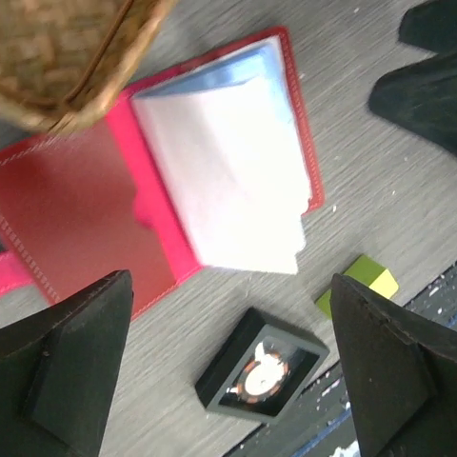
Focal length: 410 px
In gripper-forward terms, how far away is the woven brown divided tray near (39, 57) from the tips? 74 millimeters
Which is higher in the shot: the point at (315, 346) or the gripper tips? The gripper tips
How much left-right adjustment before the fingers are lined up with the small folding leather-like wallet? Left by 65 millimeters
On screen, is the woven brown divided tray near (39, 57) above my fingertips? Yes
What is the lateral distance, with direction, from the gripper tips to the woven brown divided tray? Left by 75 millimeters
